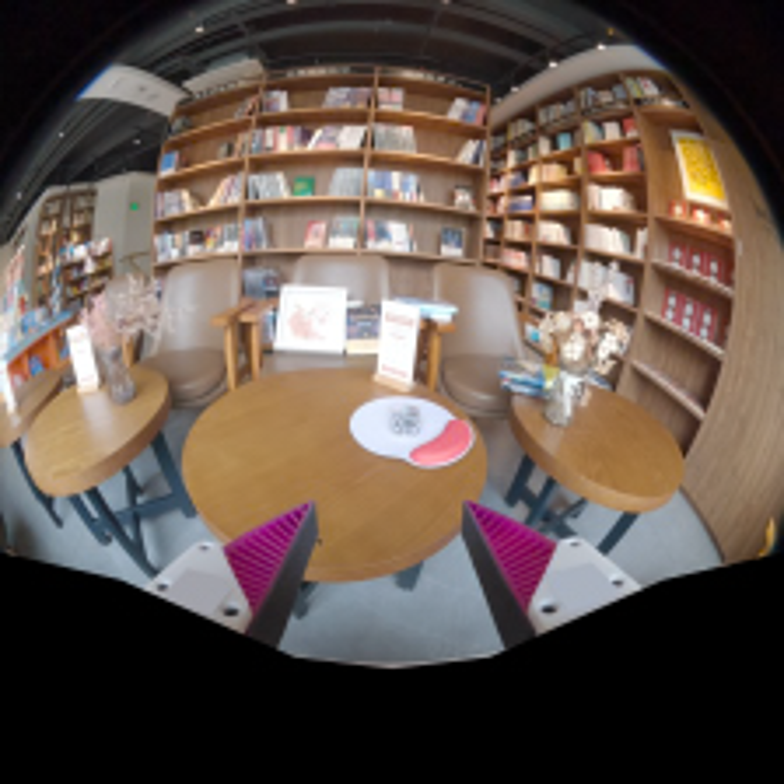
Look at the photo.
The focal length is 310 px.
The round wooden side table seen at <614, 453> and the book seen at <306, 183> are 2455 mm apart.
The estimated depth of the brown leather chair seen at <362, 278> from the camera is 1325 mm.
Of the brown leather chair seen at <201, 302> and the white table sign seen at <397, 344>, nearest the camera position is the white table sign.
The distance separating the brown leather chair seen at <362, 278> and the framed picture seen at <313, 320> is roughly 298 mm.
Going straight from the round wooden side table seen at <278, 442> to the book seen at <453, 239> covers 2167 mm.
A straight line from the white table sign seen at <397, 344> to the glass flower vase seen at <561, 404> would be 440 mm long.
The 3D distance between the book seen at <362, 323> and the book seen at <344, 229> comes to 1103 mm.
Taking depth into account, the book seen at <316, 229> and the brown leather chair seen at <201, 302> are 1270 mm apart.
